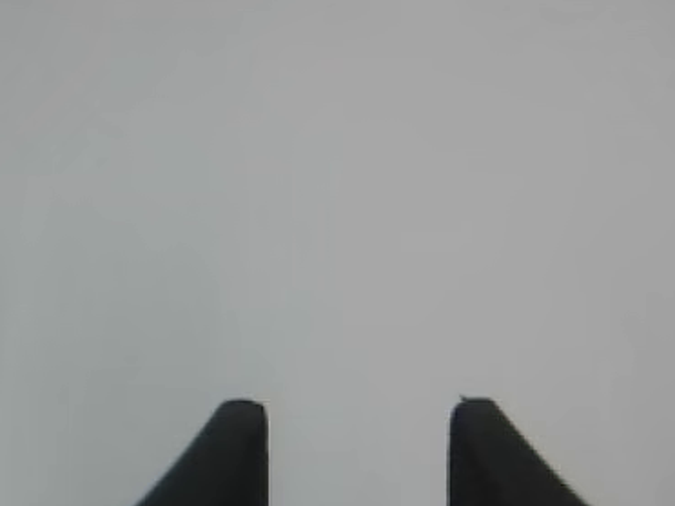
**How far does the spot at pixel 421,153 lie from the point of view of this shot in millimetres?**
about 468 millimeters

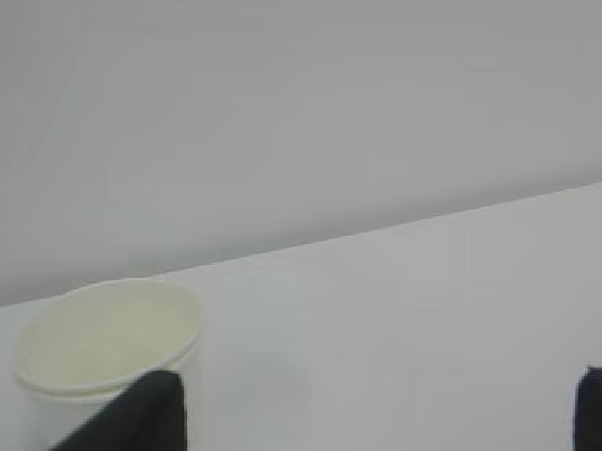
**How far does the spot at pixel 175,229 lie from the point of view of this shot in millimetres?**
about 514 millimeters

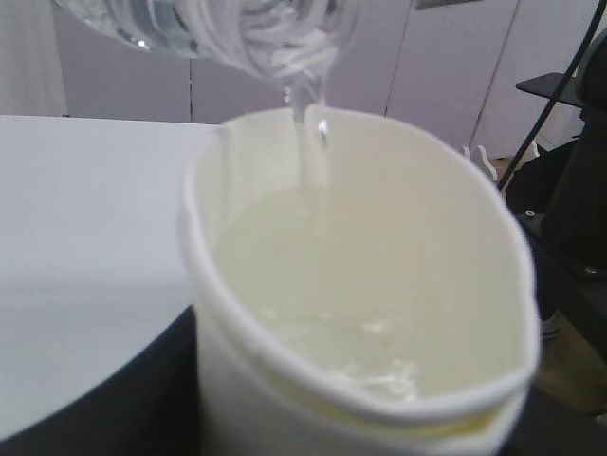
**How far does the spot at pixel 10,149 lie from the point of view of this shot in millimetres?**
about 416 millimeters

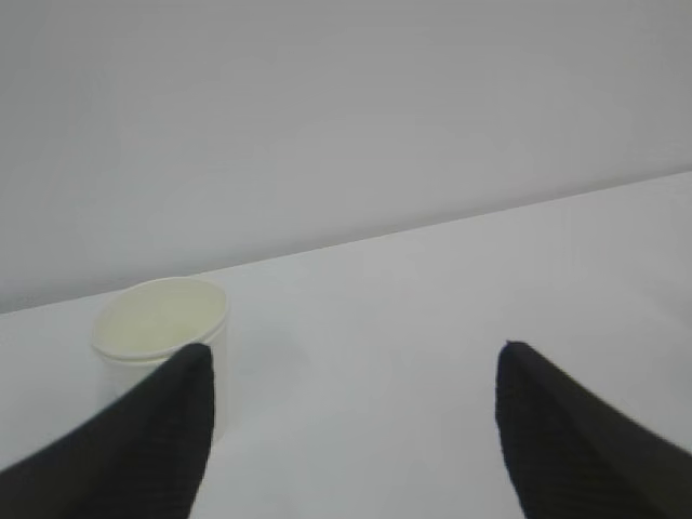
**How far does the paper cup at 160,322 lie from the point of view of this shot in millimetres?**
about 309 millimeters

